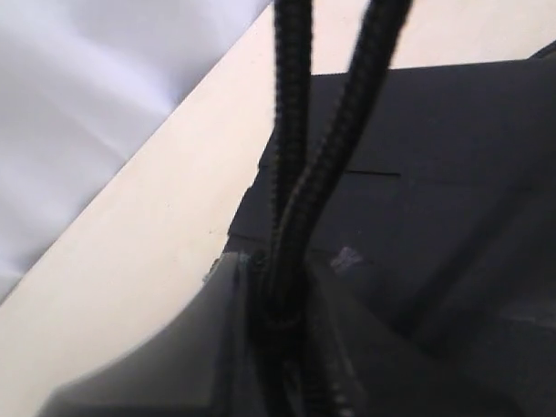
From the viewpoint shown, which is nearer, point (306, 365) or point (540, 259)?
point (306, 365)

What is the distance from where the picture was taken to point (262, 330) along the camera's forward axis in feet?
0.35

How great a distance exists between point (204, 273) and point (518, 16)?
261mm

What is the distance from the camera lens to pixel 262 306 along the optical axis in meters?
0.11

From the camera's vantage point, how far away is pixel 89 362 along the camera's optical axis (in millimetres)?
325

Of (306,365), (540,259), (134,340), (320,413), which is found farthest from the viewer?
(134,340)

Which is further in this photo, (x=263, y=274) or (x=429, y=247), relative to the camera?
(x=429, y=247)

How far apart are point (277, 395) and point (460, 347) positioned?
6.5 centimetres

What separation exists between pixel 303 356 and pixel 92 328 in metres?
0.28

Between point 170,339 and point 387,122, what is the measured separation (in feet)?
0.51

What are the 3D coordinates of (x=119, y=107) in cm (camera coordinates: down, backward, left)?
(-9.3, -41.4, 14.6)

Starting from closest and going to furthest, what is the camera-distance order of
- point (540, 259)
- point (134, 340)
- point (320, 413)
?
point (320, 413), point (540, 259), point (134, 340)

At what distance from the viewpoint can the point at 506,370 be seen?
0.440ft

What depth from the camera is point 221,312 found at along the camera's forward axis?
8.5 cm

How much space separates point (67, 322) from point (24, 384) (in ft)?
0.17

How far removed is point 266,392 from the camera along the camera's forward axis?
0.11 meters

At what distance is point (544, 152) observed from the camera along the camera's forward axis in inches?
6.29

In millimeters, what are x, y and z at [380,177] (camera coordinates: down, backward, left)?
(-13, -190, -44)

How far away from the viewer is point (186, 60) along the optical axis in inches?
17.31

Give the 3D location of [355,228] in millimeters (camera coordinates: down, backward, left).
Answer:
(8, -182, -32)

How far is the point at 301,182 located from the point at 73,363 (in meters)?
0.31

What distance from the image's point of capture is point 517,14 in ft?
0.91
